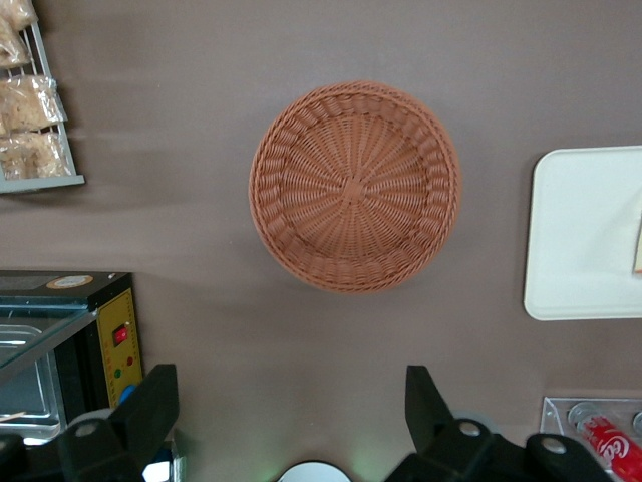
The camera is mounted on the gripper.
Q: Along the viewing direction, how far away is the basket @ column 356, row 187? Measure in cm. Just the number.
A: 58.1
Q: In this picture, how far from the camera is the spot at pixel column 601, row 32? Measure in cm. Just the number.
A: 52.8
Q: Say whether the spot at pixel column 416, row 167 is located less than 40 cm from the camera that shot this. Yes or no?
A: No.
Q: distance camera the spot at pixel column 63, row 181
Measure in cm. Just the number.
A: 56.5
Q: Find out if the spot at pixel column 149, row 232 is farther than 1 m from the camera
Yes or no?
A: No.
